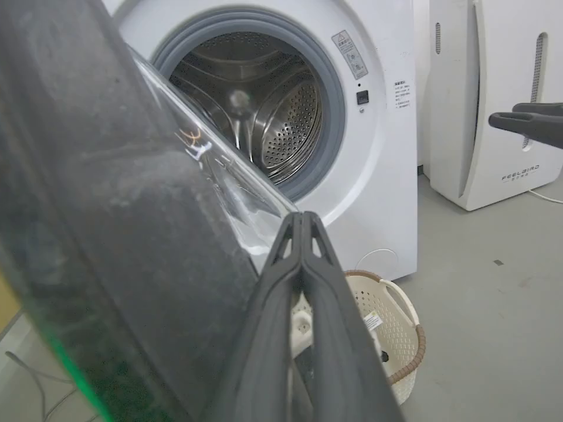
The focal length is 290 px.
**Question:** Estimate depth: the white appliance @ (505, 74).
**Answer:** roughly 0.645m

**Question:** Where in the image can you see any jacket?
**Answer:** not in the image

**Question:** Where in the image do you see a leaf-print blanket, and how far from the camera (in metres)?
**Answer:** leaf-print blanket not found

